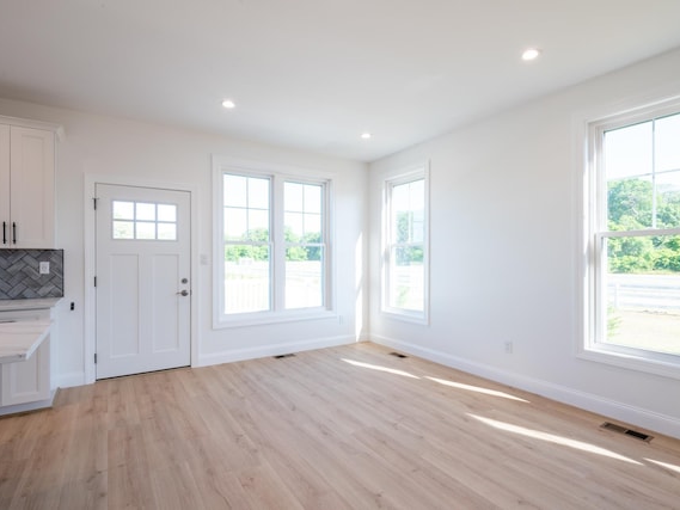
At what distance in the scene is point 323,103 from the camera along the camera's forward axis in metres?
3.49

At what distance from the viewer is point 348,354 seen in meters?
4.79

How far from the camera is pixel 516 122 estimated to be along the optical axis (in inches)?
141

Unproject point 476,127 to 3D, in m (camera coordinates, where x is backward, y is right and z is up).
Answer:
(-3.97, 1.47, 1.38)

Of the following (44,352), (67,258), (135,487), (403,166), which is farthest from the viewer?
(403,166)

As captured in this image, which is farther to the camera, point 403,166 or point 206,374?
point 403,166

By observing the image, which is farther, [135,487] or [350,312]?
[350,312]

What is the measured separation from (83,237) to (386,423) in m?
3.36

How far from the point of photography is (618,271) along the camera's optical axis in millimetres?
3023

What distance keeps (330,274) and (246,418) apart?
2642 mm

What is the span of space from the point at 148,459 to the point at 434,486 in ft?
5.74

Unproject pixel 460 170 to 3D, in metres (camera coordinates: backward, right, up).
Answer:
(-4.16, 1.36, 0.96)

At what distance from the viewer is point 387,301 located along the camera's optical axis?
534 cm

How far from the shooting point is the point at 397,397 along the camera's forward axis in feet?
10.9

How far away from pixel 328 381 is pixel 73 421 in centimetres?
214

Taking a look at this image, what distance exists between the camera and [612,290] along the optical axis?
10.0 feet

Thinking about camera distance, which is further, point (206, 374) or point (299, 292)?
point (299, 292)

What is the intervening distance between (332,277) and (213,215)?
1.84 metres

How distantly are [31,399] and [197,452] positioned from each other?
65.6 inches

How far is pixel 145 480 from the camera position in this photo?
81.9 inches

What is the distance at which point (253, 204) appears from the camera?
15.5 ft

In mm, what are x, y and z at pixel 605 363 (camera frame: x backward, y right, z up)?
(-2942, 2113, -866)

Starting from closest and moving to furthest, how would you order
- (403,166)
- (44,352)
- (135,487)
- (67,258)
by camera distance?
(135,487), (44,352), (67,258), (403,166)
